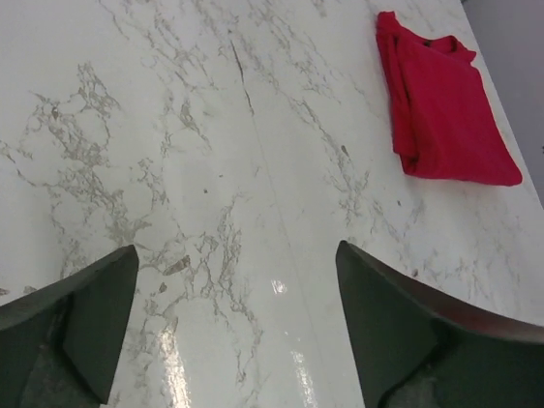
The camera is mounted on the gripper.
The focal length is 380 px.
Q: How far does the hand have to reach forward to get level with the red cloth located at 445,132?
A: 29.4 cm
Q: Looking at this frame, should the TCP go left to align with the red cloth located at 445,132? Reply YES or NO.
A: NO
